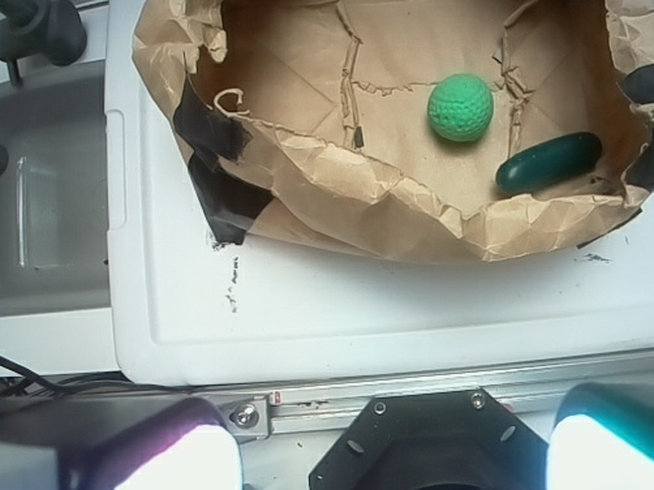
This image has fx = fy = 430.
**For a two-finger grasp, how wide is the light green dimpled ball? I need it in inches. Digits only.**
1.6

